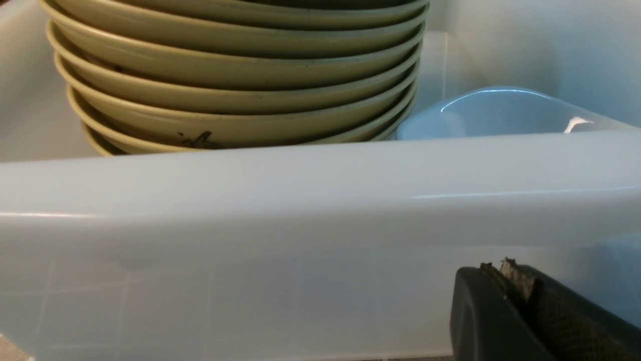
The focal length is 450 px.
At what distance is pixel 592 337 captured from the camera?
0.262 feet

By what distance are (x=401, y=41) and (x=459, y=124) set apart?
2.90 inches

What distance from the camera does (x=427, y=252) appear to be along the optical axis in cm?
13.8

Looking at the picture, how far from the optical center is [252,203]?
0.416ft

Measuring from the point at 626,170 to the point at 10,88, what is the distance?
29.7 cm

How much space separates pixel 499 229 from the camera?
130mm

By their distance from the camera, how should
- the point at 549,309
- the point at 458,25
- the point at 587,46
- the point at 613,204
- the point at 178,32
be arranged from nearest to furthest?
the point at 549,309
the point at 613,204
the point at 178,32
the point at 587,46
the point at 458,25

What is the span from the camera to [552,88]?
1.194 ft

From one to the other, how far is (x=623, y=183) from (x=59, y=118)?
11.91 inches

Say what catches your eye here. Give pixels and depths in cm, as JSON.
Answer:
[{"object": "plate", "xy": [491, 113], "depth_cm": 28.7}]

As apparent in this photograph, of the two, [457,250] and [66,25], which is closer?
[457,250]

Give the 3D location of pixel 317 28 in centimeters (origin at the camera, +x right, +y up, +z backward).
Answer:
(-0.2, 6.8, -19.7)

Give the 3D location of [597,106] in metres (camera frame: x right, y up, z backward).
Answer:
(0.188, 0.054, -0.310)

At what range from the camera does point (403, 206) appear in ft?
0.412

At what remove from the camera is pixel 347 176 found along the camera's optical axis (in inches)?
5.20

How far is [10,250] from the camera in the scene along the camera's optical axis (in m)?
0.132

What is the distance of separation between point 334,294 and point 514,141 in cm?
7.7

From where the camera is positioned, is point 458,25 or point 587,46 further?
point 458,25
